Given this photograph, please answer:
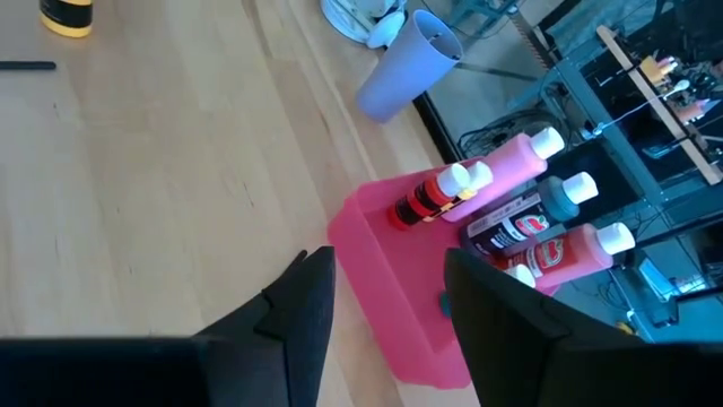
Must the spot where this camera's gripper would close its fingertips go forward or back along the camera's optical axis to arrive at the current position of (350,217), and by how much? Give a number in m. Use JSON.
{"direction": "forward", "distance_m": 0.215}

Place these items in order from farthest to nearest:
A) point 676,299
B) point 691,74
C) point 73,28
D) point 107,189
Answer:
point 676,299 > point 691,74 > point 73,28 > point 107,189

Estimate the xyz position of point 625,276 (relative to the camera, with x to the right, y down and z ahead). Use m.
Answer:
(1.957, 0.559, 2.681)

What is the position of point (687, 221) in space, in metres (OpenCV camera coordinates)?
(2.471, 0.155, 2.742)

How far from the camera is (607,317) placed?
2.333m

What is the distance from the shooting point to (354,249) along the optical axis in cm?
33.2

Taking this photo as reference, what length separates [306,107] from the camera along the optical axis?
1.423 ft

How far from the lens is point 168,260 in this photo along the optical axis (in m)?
0.271

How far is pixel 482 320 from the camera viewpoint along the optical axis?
0.265ft

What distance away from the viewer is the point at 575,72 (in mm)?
2712

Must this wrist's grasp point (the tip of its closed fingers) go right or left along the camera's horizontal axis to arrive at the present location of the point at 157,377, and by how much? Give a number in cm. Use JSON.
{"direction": "left", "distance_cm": 3.0}

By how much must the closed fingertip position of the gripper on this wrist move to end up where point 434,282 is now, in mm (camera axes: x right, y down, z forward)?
(74, 74, 308)

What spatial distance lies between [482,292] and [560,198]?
0.353 m

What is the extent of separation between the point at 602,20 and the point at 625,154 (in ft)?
7.889

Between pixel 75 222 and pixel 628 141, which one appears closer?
pixel 75 222

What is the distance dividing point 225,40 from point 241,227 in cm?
22.9

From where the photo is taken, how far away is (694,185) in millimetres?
2364

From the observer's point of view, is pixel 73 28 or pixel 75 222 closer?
pixel 75 222

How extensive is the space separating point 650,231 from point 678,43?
1.412 metres

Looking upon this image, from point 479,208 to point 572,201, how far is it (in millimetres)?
116

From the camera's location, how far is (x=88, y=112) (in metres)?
0.289

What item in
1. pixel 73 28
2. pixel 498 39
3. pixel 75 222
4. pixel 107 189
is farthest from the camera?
pixel 498 39

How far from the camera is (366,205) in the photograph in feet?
1.244

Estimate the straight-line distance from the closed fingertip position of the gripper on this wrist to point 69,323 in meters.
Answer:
0.228

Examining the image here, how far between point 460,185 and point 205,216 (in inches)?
9.24

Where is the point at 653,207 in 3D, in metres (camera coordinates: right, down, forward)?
(1.982, 0.047, 2.453)

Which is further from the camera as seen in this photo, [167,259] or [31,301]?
[167,259]
